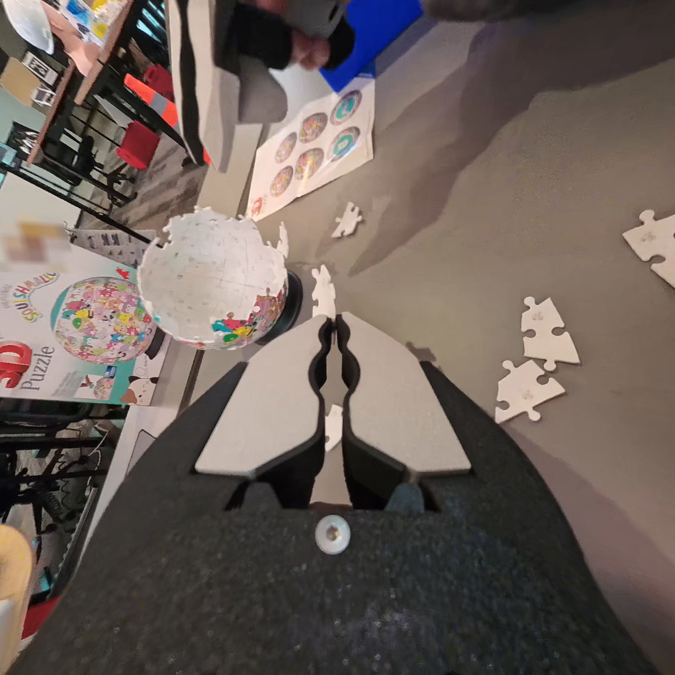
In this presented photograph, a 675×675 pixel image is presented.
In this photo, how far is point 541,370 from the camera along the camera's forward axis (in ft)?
0.54

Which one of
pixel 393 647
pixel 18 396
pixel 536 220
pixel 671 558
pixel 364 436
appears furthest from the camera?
pixel 18 396

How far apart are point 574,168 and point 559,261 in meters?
0.07

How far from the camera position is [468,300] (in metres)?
0.20

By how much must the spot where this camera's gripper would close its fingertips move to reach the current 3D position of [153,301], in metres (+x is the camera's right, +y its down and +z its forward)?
(-0.155, -0.021, 0.097)

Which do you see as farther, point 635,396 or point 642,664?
point 635,396

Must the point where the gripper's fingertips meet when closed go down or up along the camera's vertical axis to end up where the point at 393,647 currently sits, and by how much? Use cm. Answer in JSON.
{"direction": "down", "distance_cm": 5.1}

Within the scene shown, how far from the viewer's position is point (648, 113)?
0.17 meters

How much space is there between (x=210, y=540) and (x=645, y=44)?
1.096 feet

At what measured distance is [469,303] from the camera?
0.20m

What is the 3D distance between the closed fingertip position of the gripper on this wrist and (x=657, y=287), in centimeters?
16.8

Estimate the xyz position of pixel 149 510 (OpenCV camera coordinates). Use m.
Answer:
(-0.037, 0.034, 0.056)

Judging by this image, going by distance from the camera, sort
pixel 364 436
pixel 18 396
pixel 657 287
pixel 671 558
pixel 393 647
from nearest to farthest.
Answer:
pixel 393 647 < pixel 364 436 < pixel 671 558 < pixel 657 287 < pixel 18 396

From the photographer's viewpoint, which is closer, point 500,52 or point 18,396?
point 500,52

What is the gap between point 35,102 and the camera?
9.312 ft

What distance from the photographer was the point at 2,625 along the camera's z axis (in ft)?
0.71

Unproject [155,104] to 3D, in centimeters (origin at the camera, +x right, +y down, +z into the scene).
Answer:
(-91.3, -117.1, 142.4)

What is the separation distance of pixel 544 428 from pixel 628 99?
210 millimetres

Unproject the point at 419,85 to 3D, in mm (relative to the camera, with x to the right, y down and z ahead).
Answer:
(82, -251, 282)

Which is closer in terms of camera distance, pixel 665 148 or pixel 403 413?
pixel 403 413

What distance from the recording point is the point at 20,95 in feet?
8.91

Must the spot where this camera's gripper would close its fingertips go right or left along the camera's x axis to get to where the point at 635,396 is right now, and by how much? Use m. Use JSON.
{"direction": "right", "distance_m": 0.150}

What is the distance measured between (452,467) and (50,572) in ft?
10.93

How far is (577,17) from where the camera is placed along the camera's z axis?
0.681ft

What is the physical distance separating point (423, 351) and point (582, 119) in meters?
0.18

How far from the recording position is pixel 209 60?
15.9cm

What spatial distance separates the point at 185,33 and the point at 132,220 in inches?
157.82
